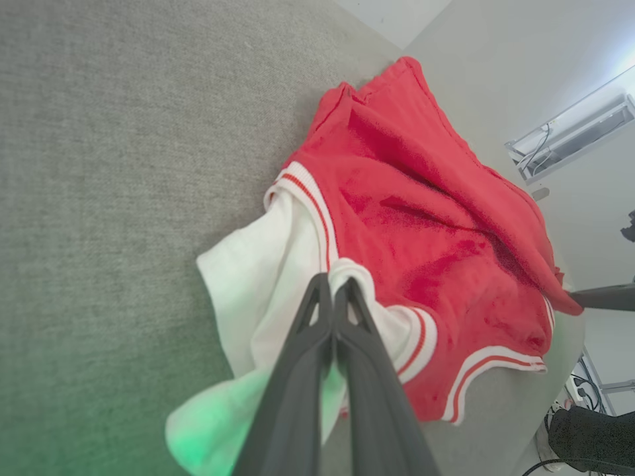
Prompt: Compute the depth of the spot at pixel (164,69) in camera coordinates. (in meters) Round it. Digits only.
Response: 0.16

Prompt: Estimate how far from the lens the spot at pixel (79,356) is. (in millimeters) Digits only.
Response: 102

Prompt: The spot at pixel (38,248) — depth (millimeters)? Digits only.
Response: 104

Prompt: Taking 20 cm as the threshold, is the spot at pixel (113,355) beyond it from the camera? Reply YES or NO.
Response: NO

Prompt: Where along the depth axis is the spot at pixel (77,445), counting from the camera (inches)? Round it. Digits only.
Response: 4

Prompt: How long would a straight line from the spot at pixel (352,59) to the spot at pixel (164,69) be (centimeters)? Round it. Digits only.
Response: 18

